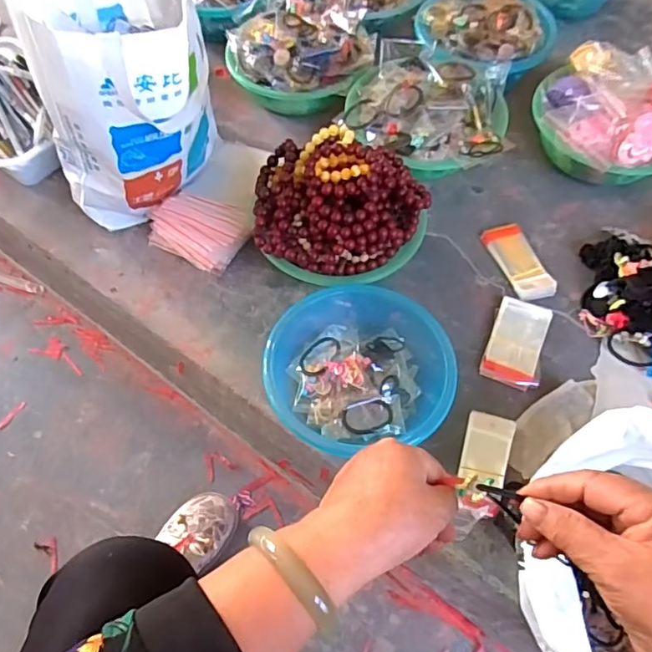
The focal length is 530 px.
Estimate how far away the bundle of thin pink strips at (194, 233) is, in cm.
77.8
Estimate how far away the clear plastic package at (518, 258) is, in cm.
77.0
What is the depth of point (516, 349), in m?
0.707
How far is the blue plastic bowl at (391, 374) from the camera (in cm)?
67.8
